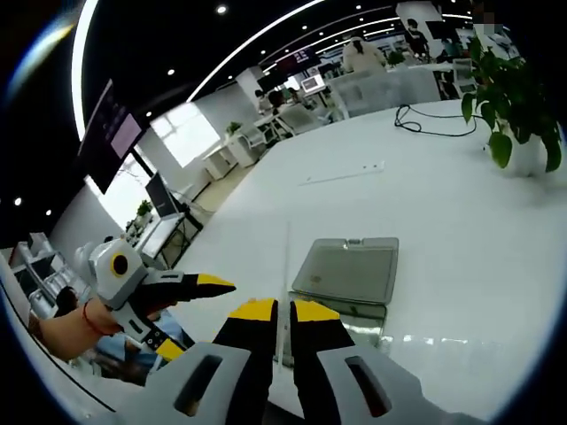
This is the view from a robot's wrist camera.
The depth at pixel (283, 150) is 41.9 inches.
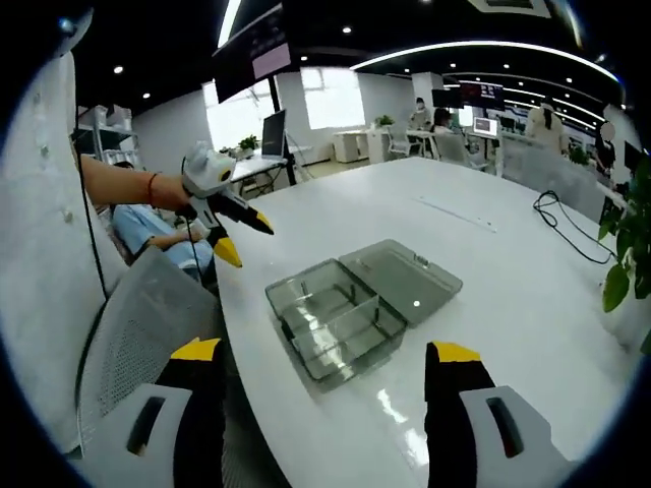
The depth at pixel (345, 371) is 7.3 inches.
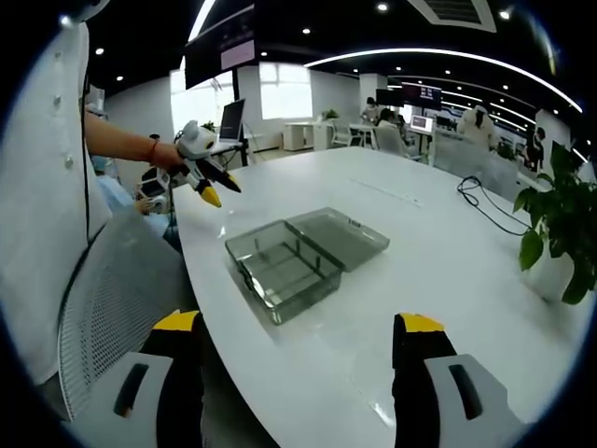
The depth at pixel (180, 123) is 142.4 inches.
